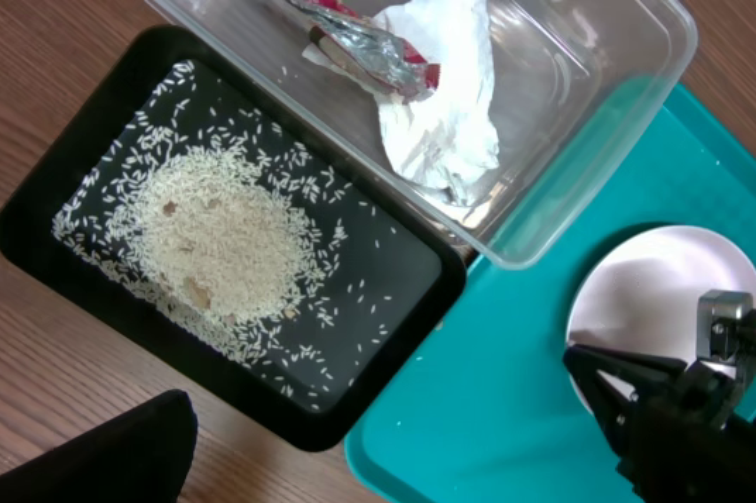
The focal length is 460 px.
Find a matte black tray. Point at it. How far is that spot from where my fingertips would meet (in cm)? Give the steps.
Where the fingertips would meet: pixel (412, 417), depth ≈ 9.5 cm
Matte black tray: pixel (412, 269), depth ≈ 36.6 cm
Ahead = object depth − fingertip depth = 36.6 − 9.5 = 27.1 cm
Right of the fingertips ≈ -0.2 cm
Down from the fingertips ≈ -2.2 cm
Total distance = √(ahead² + right² + down²) = √(27.1² + (-0.2)² + (-2.2)²) = 27.2 cm
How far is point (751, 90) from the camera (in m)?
0.39
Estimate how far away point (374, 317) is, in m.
0.37
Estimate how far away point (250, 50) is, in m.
0.32
